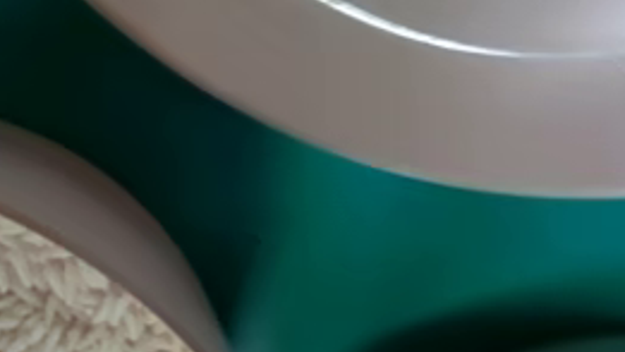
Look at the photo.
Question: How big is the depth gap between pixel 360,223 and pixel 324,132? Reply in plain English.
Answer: Just about 3 centimeters.

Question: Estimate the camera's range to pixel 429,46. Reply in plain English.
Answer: Its depth is about 12 centimeters.

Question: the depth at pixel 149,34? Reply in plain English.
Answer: About 10 centimeters from the camera.

